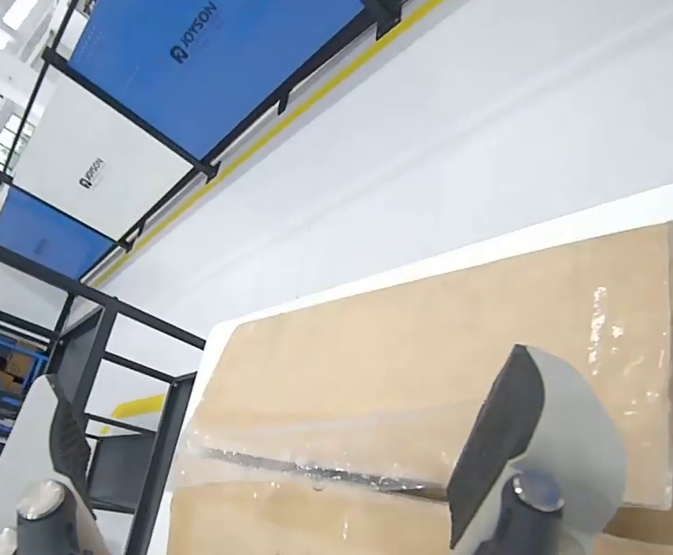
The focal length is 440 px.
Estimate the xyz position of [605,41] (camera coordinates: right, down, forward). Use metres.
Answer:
(0.729, -0.636, 1.285)

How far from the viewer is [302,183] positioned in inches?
80.54

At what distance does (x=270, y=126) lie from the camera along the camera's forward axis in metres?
2.61

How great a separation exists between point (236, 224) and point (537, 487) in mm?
2338

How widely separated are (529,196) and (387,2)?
4.653 feet

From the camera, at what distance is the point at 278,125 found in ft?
8.37

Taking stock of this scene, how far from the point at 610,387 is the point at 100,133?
3.17 meters

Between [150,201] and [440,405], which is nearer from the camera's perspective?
[440,405]

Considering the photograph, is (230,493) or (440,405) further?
(230,493)

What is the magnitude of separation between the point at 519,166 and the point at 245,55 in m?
1.67

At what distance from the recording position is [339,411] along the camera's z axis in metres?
0.26

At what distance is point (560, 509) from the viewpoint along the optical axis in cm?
7.0

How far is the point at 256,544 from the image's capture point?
25.5 cm

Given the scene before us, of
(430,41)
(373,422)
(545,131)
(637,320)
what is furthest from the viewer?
(430,41)

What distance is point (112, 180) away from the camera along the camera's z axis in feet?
10.00

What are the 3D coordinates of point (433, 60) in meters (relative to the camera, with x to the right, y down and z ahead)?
(0.367, -0.821, 1.809)

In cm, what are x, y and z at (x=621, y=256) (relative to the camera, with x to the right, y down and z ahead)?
(12.1, -0.7, 19.6)

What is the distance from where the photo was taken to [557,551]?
2.65 inches

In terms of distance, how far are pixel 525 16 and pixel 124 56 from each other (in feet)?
6.38

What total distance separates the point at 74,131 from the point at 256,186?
135.9 cm

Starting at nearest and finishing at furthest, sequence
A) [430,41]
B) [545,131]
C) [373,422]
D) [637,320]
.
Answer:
[637,320], [373,422], [545,131], [430,41]

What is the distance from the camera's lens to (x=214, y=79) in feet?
8.09

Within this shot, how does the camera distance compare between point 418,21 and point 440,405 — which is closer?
point 440,405
